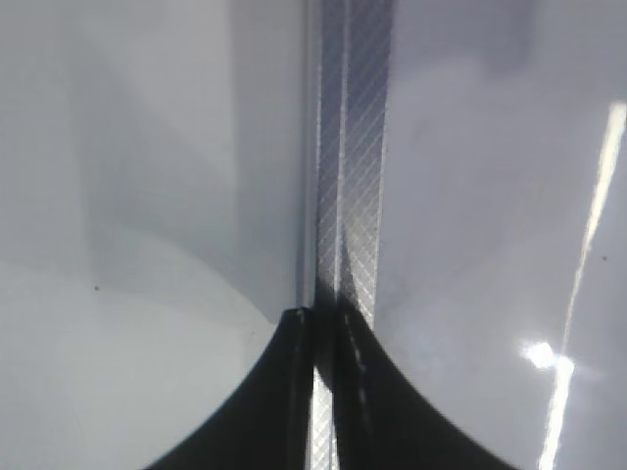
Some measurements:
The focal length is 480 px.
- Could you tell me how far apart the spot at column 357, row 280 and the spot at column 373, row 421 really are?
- 2.2 in
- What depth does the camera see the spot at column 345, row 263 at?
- 4.9 in
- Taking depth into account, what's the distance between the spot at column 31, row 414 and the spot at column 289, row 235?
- 3.3 in
